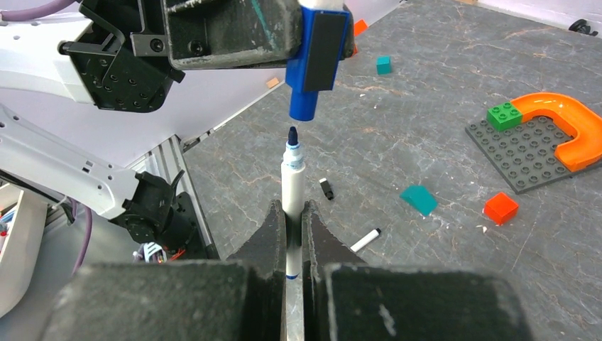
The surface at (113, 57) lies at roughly 22.5 cm from the camera.
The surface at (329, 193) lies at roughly 48.7 cm from the camera.
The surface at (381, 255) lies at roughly 40.9 cm from the camera.
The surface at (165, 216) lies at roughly 45.9 cm from the camera.
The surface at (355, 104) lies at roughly 59.7 cm from the camera.
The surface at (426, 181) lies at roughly 44.7 cm from the camera.
